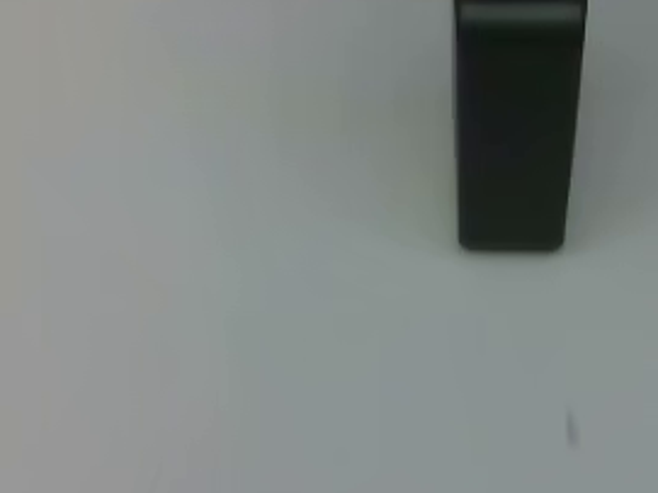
Prompt: Work out how far the spot at <47, 275> is from the camera's viewpoint. (in inches) Answer in a sentence.
Response: The camera's distance to the spot at <47, 275> comes out to 17.8 inches.

Prompt: How far off is the bottle @ <518, 81> from whoever took this picture, in inches? Answer in a sentence.
Response: In this image, the depth of the bottle @ <518, 81> is roughly 14.9 inches.

Prompt: So how far away from us is the spot at <47, 40> in this picture, in inches? Answer in a sentence.
Response: The estimated depth of the spot at <47, 40> from the camera is 20.2 inches.

Prompt: How far away from the viewer does the spot at <460, 32> sit, in inches? Answer in a sentence.
Response: By my estimate, the spot at <460, 32> is 14.5 inches from the camera.

Prompt: Depth reading at the spot at <37, 295>, in inches? Answer in a sentence.
Response: The estimated depth of the spot at <37, 295> from the camera is 17.7 inches.

Prompt: Where along the depth axis is the spot at <253, 246>, counting from the camera, in inches? Answer in a sentence.
Response: In camera coordinates, the spot at <253, 246> has a depth of 17.9 inches.

Prompt: distance the spot at <343, 231> and the spot at <460, 32>
(in inches) Answer in a sentence.
Response: The estimated distance from the spot at <460, 32> to the spot at <343, 231> is 4.1 inches.

